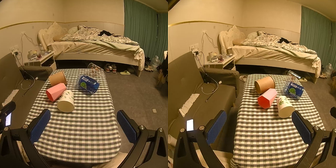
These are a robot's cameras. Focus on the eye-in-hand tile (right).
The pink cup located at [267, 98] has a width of 2 inches.
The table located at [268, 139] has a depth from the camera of 9 inches.
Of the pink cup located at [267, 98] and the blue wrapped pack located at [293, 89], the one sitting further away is the blue wrapped pack.
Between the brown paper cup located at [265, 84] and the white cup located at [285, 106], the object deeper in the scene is the brown paper cup.
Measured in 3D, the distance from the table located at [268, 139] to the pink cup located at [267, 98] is 6 inches.
